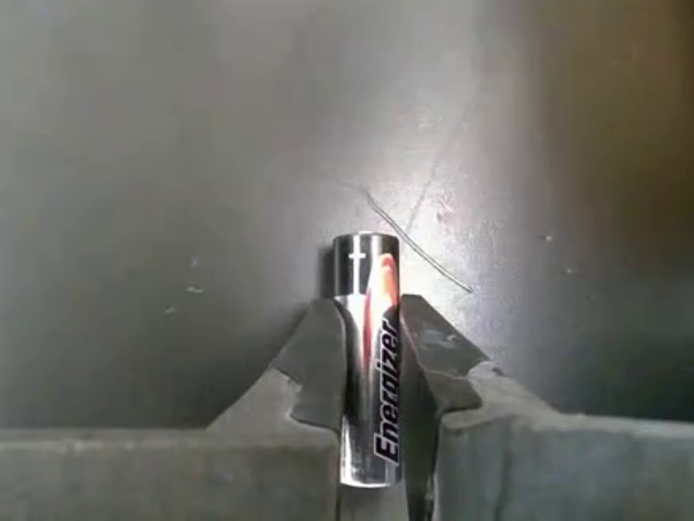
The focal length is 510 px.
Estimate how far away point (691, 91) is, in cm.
13.1
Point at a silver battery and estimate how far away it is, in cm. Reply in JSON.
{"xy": [366, 252], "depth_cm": 10.4}
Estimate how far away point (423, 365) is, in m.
0.075
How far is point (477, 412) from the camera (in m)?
0.061
